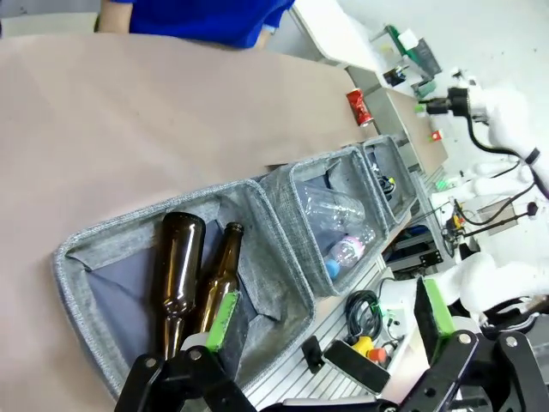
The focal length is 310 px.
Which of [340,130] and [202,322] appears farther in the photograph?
[340,130]

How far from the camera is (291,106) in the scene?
28.13 inches

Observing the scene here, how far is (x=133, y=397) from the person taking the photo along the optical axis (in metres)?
0.073

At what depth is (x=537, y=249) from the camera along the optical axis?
2491mm

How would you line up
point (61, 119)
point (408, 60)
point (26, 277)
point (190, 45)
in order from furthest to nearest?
1. point (408, 60)
2. point (190, 45)
3. point (61, 119)
4. point (26, 277)

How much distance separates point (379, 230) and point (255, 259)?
346mm

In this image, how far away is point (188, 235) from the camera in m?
0.351

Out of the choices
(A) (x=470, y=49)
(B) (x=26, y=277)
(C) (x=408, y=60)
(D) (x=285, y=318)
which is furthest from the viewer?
(A) (x=470, y=49)

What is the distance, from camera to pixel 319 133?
2.496 feet

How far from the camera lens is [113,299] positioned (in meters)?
0.310

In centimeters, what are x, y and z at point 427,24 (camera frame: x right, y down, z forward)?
(160.4, -194.9, 257.4)

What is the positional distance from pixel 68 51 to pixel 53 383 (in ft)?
1.447

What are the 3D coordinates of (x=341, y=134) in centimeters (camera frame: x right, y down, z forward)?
(19.1, -21.6, 85.2)

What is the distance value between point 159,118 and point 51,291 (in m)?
0.293

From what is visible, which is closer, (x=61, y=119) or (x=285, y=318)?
(x=61, y=119)

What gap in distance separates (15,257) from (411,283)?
994mm

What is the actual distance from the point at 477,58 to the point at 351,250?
310.5 centimetres

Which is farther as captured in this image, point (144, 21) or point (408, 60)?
point (408, 60)

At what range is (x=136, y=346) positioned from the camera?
1.022ft

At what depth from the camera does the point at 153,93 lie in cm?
44.5

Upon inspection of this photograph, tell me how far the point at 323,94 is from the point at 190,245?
2.226 feet

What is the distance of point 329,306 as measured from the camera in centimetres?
59.0

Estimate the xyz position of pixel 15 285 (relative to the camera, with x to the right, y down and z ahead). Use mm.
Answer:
(-274, 79, 240)
